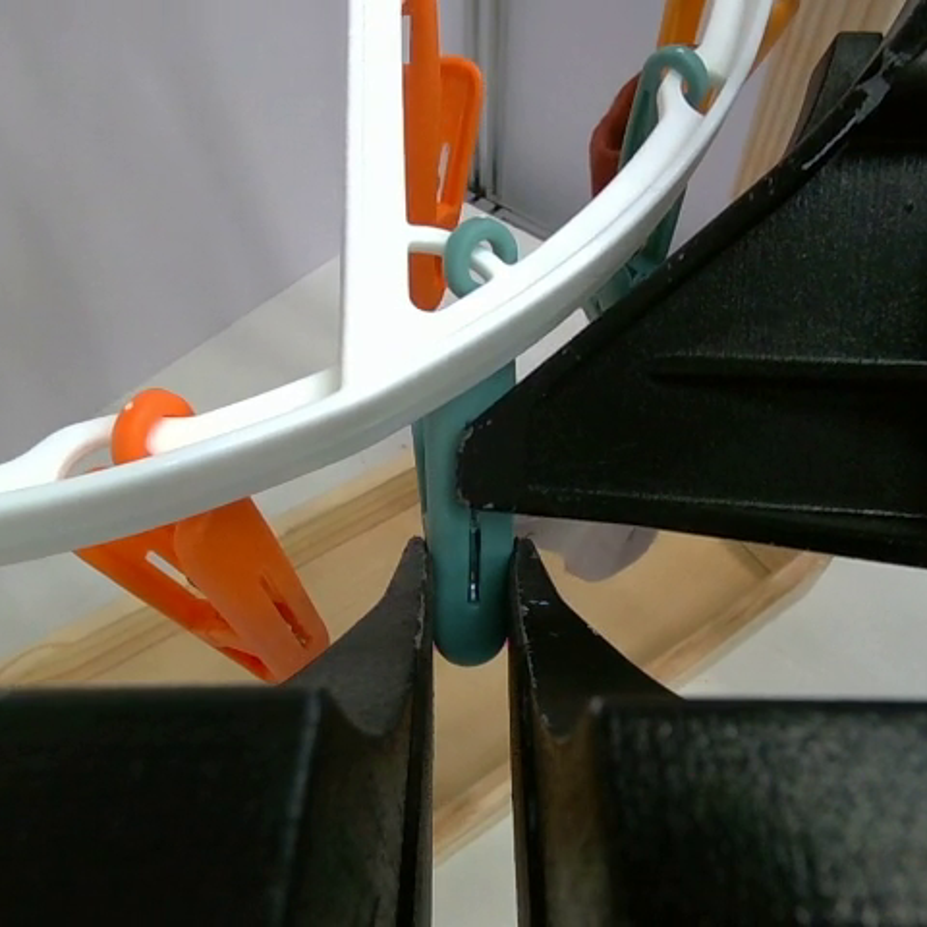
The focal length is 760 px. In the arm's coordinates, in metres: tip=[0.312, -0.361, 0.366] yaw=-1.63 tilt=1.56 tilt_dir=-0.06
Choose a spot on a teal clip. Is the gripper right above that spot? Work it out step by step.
Teal clip: at (682, 58)
Where the gripper would land: (476, 558)
Gap right in the picture ≈ 0.033 m
Gap up in the picture ≈ 0.045 m
Picture right, in the arm's axes = (cos(yaw), sin(yaw)) = (cos(-1.63), sin(-1.63)) = (-0.059, -0.998)
Picture up, in the arm's axes = (-sin(yaw), cos(yaw)) = (0.998, -0.059)
Move = gap right * picture right + gap up * picture up = 0.033 * (-0.059, -0.998) + 0.045 * (0.998, -0.059) = (0.043, -0.036) m
New position = tip + move = (0.312, -0.361) + (0.043, -0.036) = (0.355, -0.397) m
Length of the move = sqrt(0.043^2 + (-0.036)^2) = 0.056 m
Lined up (within 0.02 m)? 0.056 >= 0.02, so no
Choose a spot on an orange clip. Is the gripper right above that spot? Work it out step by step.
Orange clip: at (437, 95)
Where the gripper would land: (476, 558)
Gap right in the picture ≈ -0.007 m
Gap up in the picture ≈ 0.075 m
Picture right, in the arm's axes = (cos(yaw), sin(yaw)) = (cos(-1.63), sin(-1.63)) = (-0.059, -0.998)
Picture up, in the arm's axes = (-sin(yaw), cos(yaw)) = (0.998, -0.059)
Move = gap right * picture right + gap up * picture up = -0.007 * (-0.059, -0.998) + 0.075 * (0.998, -0.059) = (0.075, 0.003) m
New position = tip + move = (0.312, -0.361) + (0.075, 0.003) = (0.387, -0.358) m
Length of the move = sqrt(0.075^2 + 0.003^2) = 0.075 m
Lined up (within 0.02 m)? 0.075 >= 0.02, so no
